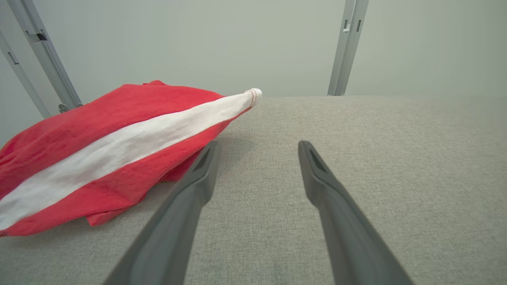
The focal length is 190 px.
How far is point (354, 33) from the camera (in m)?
0.637
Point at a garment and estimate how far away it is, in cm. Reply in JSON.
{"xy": [85, 161], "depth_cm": 17.1}
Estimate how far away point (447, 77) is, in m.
0.717
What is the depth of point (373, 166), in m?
0.246
